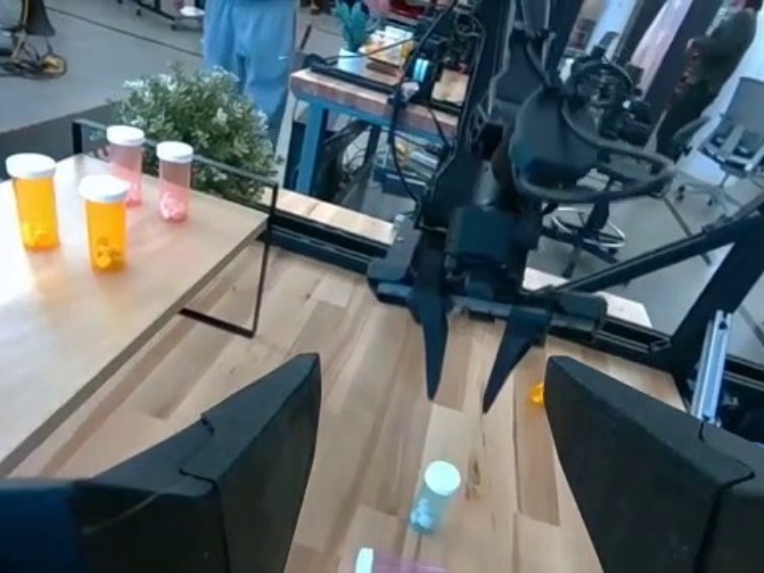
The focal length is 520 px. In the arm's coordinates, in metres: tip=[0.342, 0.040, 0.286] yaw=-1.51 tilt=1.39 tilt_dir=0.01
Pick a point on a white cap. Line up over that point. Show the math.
White cap: pixel (31, 166)
Spot straight below the gripper: below the picture
Offset right in the picture ≈ -0.232 m
Offset up in the picture ≈ 0.238 m
Picture right, in the arm's axes = (cos(yaw), sin(yaw)) = (cos(-1.51), sin(-1.51)) = (0.061, -0.998)
Picture up, in the arm's axes = (-sin(yaw), cos(yaw)) = (0.998, 0.061)
Move = offset right * picture right + offset up * picture up = -0.232 * (0.061, -0.998) + 0.238 * (0.998, 0.061) = (0.223, 0.246) m
Goal = tip + move = (0.342, 0.040) + (0.223, 0.246) = (0.565, 0.286) m
Distance to move = sqrt(0.223^2 + 0.246^2) = 0.332 m
Lined up already (within 0.02 m)? 0.332 >= 0.02, so no
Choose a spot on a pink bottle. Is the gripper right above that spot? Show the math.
Pink bottle: pixel (175, 153)
Spot straight below the gripper: below the picture
Offset right in the picture ≈ -0.168 m
Offset up in the picture ≈ 0.316 m
Picture right, in the arm's axes = (cos(yaw), sin(yaw)) = (cos(-1.51), sin(-1.51)) = (0.061, -0.998)
Picture up, in the arm's axes = (-sin(yaw), cos(yaw)) = (0.998, 0.061)
Move = offset right * picture right + offset up * picture up = -0.168 * (0.061, -0.998) + 0.316 * (0.998, 0.061) = (0.305, 0.187) m
Goal = tip + move = (0.342, 0.040) + (0.305, 0.187) = (0.647, 0.227) m
Distance to move = sqrt(0.305^2 + 0.187^2) = 0.358 m
Lined up (within 0.02 m)? 0.358 >= 0.02, so no
